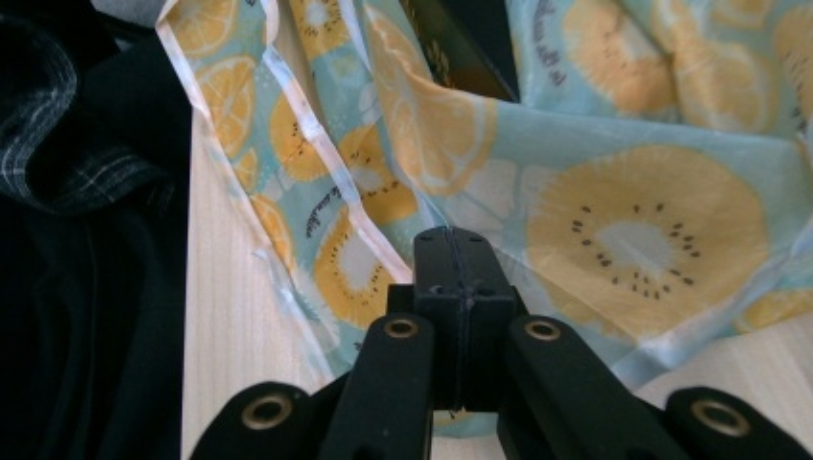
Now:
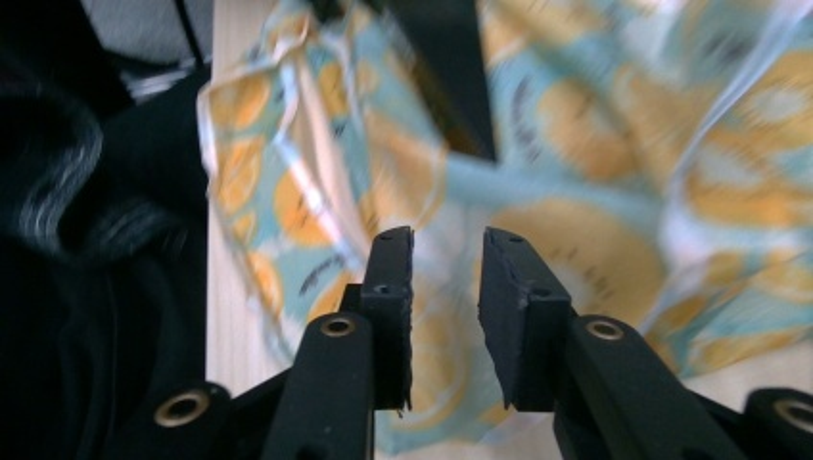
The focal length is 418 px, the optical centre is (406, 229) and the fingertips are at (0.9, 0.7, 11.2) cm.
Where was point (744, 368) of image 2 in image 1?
[785, 330]
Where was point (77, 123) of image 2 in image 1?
[49, 58]
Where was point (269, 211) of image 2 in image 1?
[267, 144]
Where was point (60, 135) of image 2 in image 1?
[30, 74]
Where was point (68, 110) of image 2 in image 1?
[36, 41]
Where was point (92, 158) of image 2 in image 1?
[67, 94]
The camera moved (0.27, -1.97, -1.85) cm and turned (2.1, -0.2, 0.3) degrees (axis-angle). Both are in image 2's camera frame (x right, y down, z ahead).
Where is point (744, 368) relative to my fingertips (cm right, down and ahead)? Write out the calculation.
In image 1: (785, 330)
Lens distortion: small
Corrected for the turn = (785, 330) rotated by (-2.1, 0.2, -0.3) degrees = (792, 345)
Shift in x = 792 − 744 = 48 px
Pixels from centre = 792 − 406 = 386 px
Depth = (focal length × move right − pixels from centre × move ahead) / shift = (418 × 0.27 − 386 × (-1.85)) / 48 = (112.86 − (-714.1)) / 48 = 826.96 / 48 = 17.2 cm
Right of the camera ≈ 14.1 cm
Down from the camera ≈ 5.8 cm
Offset = (right, down, depth) − fingertips = (14.1, 5.8, 17.2) − (0.9, 0.7, 11.2) = (13.2, 5.1, 6.0) cm
Between the fingers? no
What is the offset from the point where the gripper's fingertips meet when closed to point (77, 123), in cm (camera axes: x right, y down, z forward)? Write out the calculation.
In image 1: (49, 58)
Lens distortion: small
Corrected for the turn = (49, 58) rotated by (-2.1, 0.2, -0.3) degrees = (56, 78)
Shift in y = 78 − 123 = -45 px
Pixels from centre = 78 − 229 = -151 px
Depth = (focal length × move down − pixels from centre × move ahead) / shift = (418 × (-1.97) − (-151) × (-1.85)) / (-45) = (-823.46 − 279.35) / (-45) = -1102.81 / (-45) = 24.5 cm
Right of the camera ≈ -19.5 cm
Down from the camera ≈ -6.3 cm
Offset = (right, down, depth) − fingertips = (-19.5, -6.3, 24.5) − (0.9, 0.7, 11.2) = (-20.4, -7.0, 13.3) cm
Between the fingers? no
